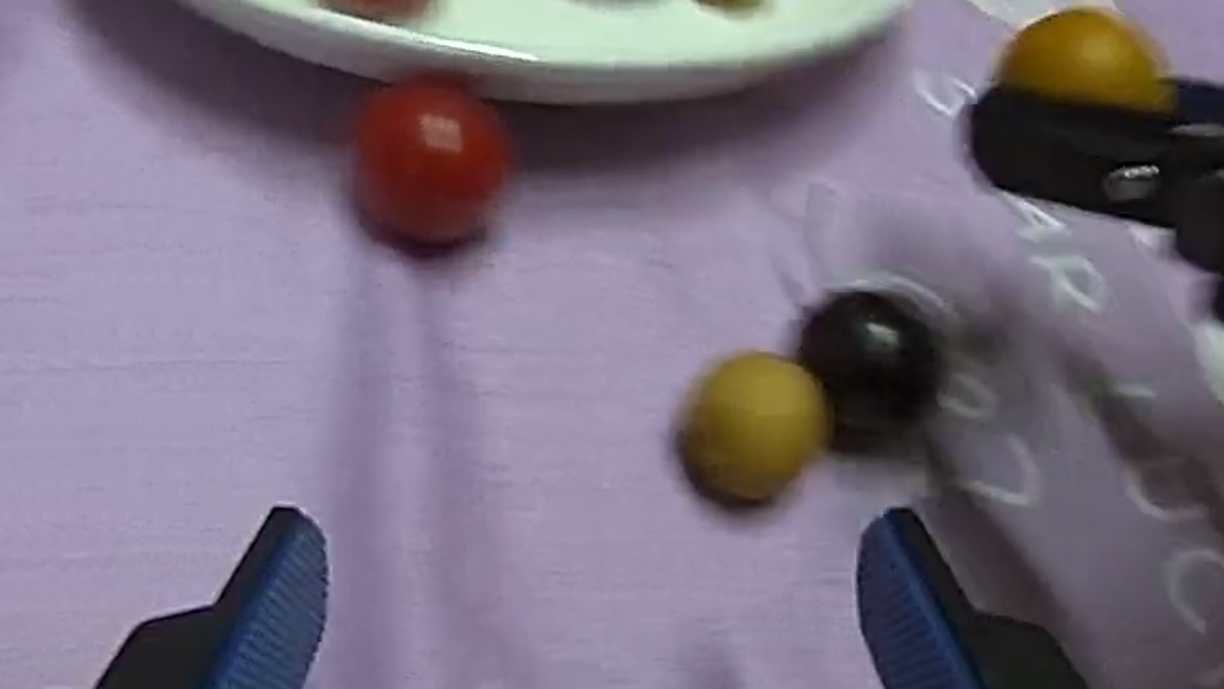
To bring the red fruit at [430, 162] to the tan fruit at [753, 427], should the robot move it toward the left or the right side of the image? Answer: Right.
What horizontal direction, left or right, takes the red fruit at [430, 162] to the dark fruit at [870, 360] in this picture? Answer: Right.
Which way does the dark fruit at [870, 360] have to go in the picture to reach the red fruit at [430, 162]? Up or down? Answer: Up.
